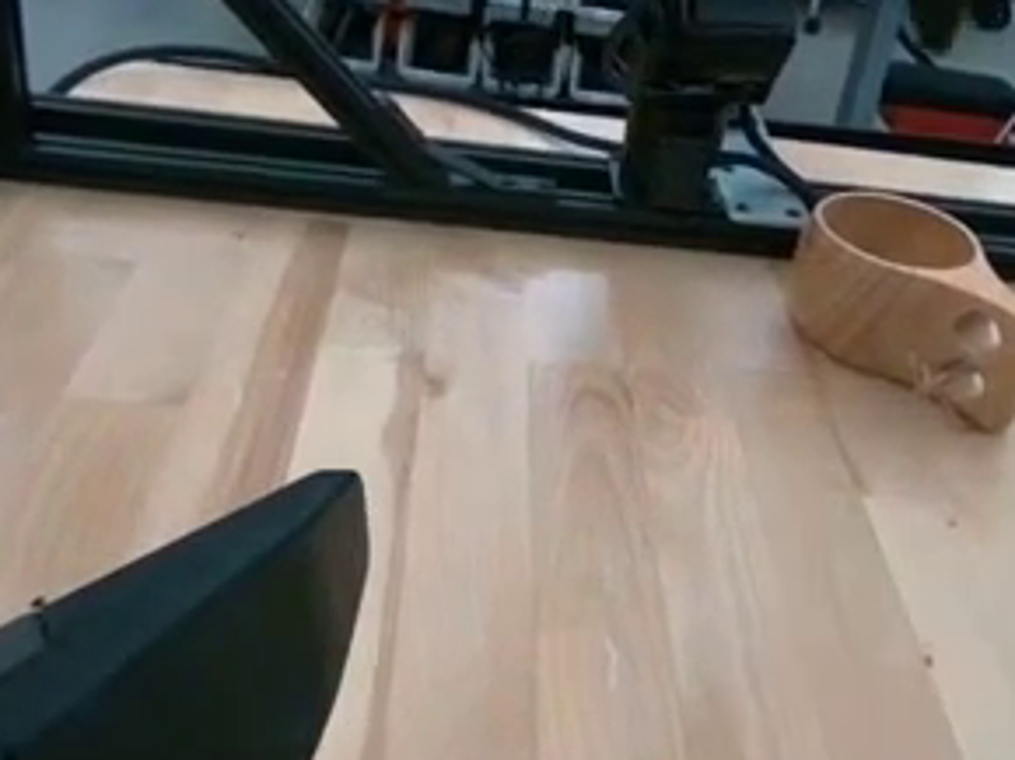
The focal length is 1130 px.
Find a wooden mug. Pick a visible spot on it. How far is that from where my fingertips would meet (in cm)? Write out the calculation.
Where the fingertips would meet: pixel (773, 512), depth ~ 10.9 cm
Wooden mug: pixel (904, 302), depth ~ 53.8 cm
Ahead = object depth - fingertip depth = 53.8 - 10.9 = 42.9 cm
Right of the fingertips ~ 10.4 cm
Down from the fingertips ~ -2.6 cm
Total distance = sqrt(ahead**2 + right**2 + down**2) = sqrt(42.9**2 + 10.4**2 + (-2.6)**2) = 44.2 cm
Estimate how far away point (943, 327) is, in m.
0.535
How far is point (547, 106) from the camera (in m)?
0.795
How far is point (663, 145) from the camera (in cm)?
63.2
